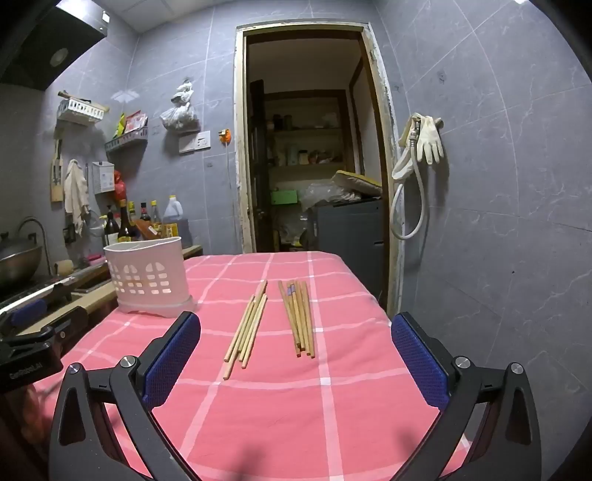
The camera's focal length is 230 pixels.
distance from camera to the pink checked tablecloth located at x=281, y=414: 0.150 m
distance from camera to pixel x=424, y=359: 0.071 m
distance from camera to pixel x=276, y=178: 2.262 m
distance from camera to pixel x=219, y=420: 0.142 m
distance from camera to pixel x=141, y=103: 0.892 m
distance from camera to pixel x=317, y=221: 1.397 m
